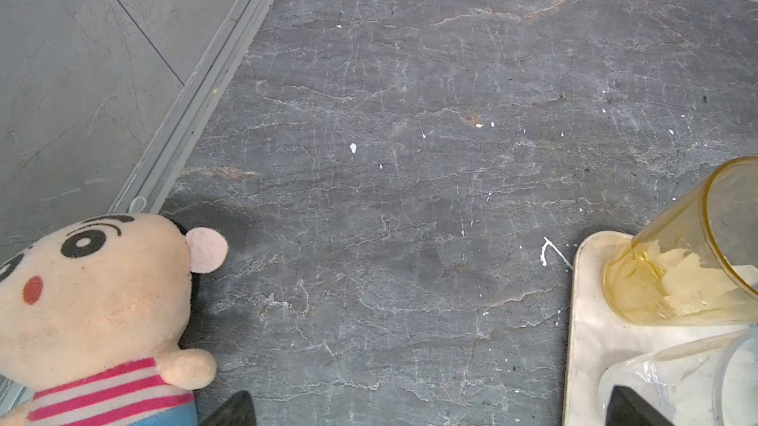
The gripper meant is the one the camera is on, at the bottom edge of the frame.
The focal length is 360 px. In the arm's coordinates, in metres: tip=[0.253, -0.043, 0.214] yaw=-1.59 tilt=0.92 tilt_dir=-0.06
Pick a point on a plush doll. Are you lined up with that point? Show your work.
Plush doll: pixel (77, 317)
Going straight down, the gripper lands at: (418, 403)
Gap right in the image ~ -0.198 m
Gap up in the image ~ 0.042 m
Image right, in the arm's axes = (cos(yaw), sin(yaw)) = (cos(-1.59), sin(-1.59)) = (-0.019, -1.000)
Image up, in the arm's axes = (-sin(yaw), cos(yaw)) = (1.000, -0.019)
Move = gap right * image right + gap up * image up = -0.198 * (-0.019, -1.000) + 0.042 * (1.000, -0.019) = (0.046, 0.197) m
Target = tip + move = (0.253, -0.043) + (0.046, 0.197) = (0.299, 0.154) m
Length of the move = sqrt(0.046**2 + 0.197**2) = 0.202 m
Lined up (within 0.02 m)? 0.202 >= 0.02, so no
